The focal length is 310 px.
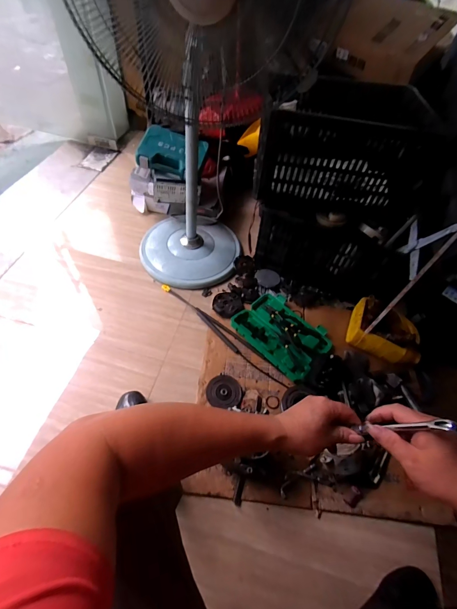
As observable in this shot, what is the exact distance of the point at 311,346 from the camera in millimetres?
1027

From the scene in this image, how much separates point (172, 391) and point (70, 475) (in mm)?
685

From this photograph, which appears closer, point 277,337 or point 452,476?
point 452,476

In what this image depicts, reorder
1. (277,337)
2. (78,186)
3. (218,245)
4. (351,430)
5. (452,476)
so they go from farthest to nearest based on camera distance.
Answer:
1. (78,186)
2. (218,245)
3. (277,337)
4. (351,430)
5. (452,476)

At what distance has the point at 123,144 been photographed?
171.3 centimetres

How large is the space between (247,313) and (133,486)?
80.7cm

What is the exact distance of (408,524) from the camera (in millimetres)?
790

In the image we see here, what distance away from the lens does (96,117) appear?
192.5cm

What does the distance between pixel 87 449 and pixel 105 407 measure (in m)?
0.661

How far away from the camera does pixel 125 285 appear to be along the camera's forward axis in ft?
3.752

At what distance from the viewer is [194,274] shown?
1.102 m

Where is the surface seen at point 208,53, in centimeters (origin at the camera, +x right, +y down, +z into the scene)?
(-8.7, -110.1, 134.0)

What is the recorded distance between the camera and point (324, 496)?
790 mm

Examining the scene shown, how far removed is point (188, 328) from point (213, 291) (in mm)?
181

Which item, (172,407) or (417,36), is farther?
(417,36)

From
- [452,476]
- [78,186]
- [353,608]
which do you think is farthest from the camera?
[78,186]

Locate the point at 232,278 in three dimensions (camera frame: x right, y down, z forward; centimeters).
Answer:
(1.5, -10.3, 119.4)

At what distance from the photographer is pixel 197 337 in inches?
40.33

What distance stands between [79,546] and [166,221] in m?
1.239

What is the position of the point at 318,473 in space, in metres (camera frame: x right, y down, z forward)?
(0.240, 0.452, 0.815)

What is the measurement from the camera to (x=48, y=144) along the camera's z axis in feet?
5.793

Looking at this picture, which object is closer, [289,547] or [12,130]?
[289,547]

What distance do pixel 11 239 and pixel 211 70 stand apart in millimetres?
1140
